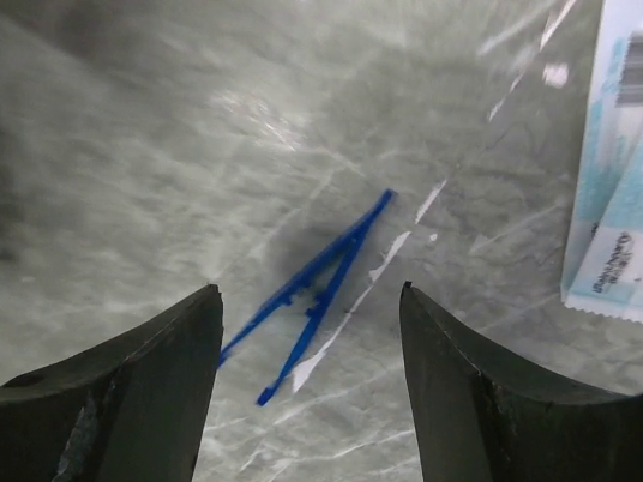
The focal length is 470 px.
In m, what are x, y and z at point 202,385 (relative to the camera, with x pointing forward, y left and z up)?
(0.124, 0.031, -0.038)

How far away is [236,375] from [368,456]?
0.221ft

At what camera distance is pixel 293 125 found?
0.155 metres

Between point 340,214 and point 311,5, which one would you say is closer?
point 311,5

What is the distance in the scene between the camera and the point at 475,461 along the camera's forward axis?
0.071m

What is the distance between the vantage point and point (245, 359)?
0.648 ft

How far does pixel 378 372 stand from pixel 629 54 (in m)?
0.134

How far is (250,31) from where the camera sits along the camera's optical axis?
146 millimetres

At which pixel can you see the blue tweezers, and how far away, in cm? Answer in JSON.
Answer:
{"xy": [320, 309], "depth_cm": 18.1}

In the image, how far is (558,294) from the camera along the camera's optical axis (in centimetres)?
15.9

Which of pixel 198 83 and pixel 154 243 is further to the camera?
pixel 154 243

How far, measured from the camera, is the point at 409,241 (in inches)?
6.40

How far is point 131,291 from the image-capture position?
0.643ft

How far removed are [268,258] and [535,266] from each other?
0.307 ft

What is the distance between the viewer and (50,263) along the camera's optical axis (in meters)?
0.199

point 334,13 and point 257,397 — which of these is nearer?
point 334,13

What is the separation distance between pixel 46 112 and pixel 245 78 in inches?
3.10

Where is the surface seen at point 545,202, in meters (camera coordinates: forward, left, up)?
(0.148, -0.071, 0.012)
